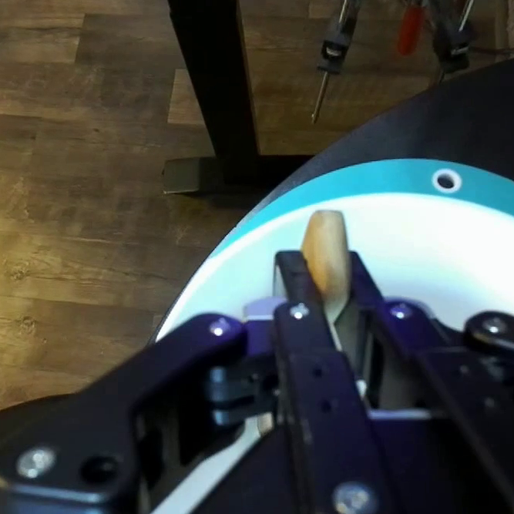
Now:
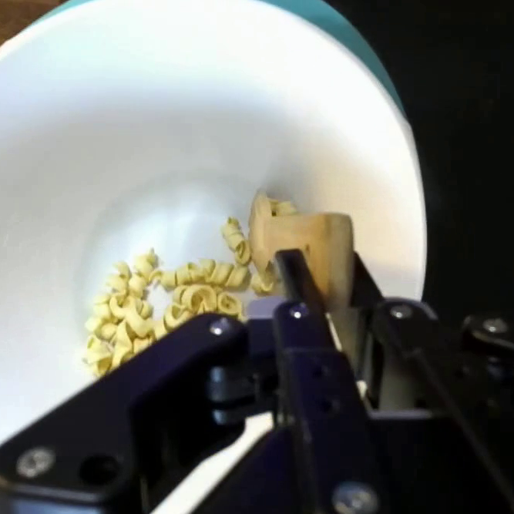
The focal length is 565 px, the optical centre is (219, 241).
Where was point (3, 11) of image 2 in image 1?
[17, 73]
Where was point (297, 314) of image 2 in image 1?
on the gripper
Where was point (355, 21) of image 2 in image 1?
[492, 148]
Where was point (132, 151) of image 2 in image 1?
hidden
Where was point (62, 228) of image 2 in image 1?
hidden
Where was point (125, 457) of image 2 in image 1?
on the gripper
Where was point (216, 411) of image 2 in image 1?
on the gripper
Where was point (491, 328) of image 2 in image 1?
on the gripper
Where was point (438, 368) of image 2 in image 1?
on the gripper
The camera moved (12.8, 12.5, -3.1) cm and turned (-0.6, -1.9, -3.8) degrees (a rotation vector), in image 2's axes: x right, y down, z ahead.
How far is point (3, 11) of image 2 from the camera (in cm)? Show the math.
Match in image 1: (17, 73)
Lens distortion: small
Corrected for the turn = (17, 73) rotated by (0.6, 1.9, 3.8) degrees = (49, 56)
Parallax in x = 49 − 3 = 46 px
Pixels from centre = 49 − 219 = -170 px
Depth = (focal length × move right − pixels from centre × move ahead) / parallax = (565 × 12.8 − (-170) × (-3.1)) / 46 = (7232 − 527) / 46 = 6705 / 46 = 145.8 cm
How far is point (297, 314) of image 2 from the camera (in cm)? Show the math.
Match in image 1: it moves with the camera, so can't triangulate
Depth ≈ 12.6 cm
